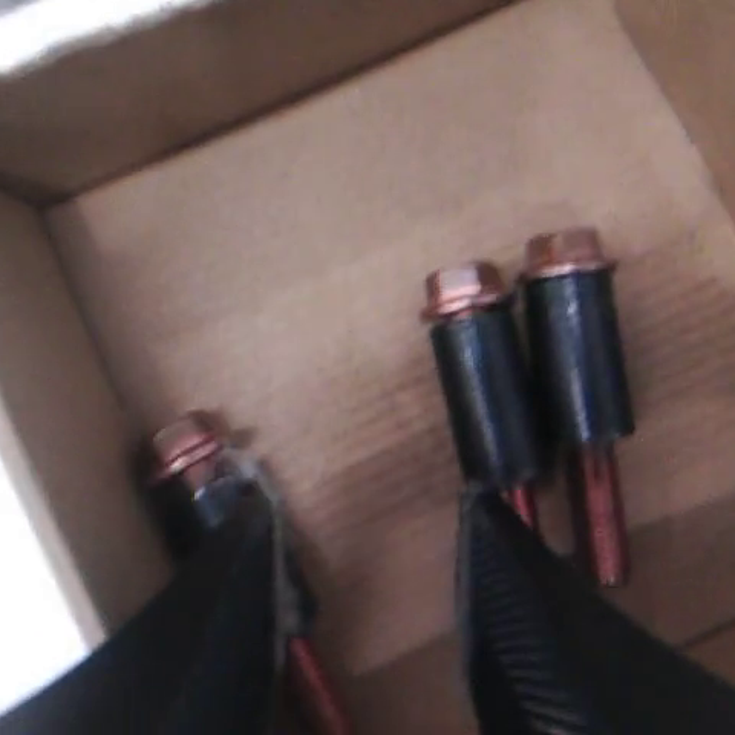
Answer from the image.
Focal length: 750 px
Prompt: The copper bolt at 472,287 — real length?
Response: 1.5 centimetres

